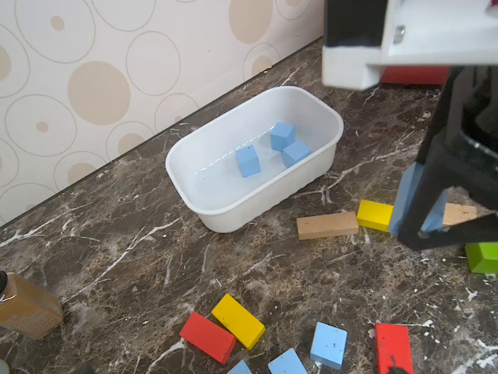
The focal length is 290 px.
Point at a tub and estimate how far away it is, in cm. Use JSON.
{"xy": [232, 216], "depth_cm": 37.4}
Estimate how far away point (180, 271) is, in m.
0.39
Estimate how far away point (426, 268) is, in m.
0.33
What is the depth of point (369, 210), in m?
0.37
